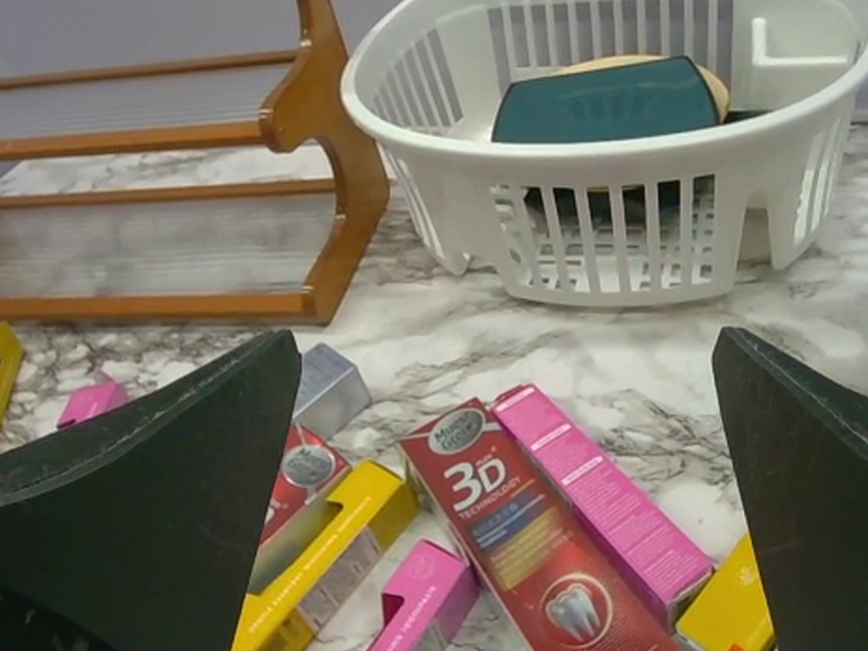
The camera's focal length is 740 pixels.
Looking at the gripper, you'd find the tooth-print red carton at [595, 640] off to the right in this shot.
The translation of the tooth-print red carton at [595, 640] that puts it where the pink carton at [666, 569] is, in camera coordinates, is 0.037 m to the right, 0.021 m up and 0.027 m forward.
